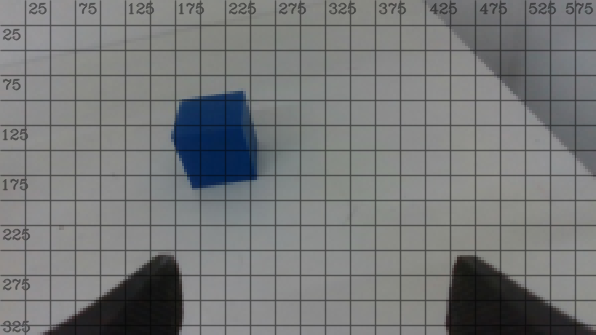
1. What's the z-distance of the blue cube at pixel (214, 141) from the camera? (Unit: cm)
31.5 cm
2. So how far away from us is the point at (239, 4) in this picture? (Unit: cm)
59.7 cm
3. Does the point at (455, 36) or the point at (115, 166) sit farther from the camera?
the point at (455, 36)
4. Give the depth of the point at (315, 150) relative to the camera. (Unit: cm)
36.3 cm
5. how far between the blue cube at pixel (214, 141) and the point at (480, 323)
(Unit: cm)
24.1 cm
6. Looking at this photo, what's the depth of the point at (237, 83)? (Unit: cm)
47.0 cm
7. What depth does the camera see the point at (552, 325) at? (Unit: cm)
8.2 cm
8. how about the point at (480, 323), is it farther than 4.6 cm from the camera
yep
